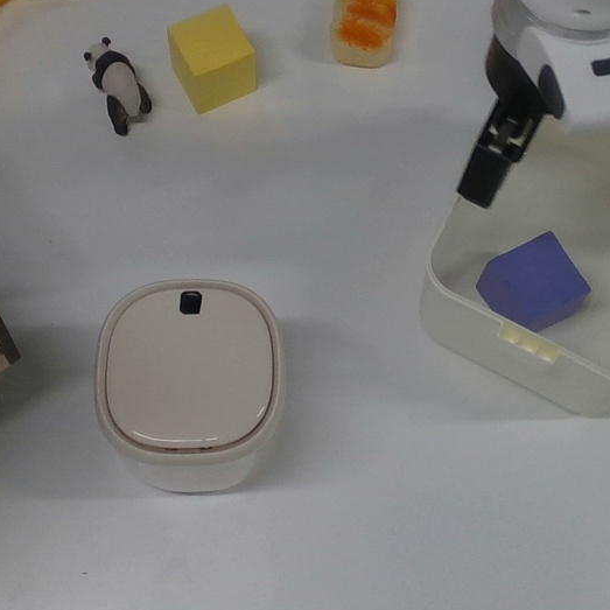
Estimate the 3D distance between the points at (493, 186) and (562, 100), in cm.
12.3
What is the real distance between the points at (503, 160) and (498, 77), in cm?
5.5
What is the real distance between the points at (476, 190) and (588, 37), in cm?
16.1
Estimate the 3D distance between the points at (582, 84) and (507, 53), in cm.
7.2
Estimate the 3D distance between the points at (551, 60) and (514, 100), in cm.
8.2
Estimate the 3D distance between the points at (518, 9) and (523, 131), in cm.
11.7
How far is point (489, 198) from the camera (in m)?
0.733
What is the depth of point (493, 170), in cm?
70.8
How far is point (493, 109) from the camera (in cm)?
73.2
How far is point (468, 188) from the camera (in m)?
0.739
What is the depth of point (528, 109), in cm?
69.1
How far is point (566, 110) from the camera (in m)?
0.606
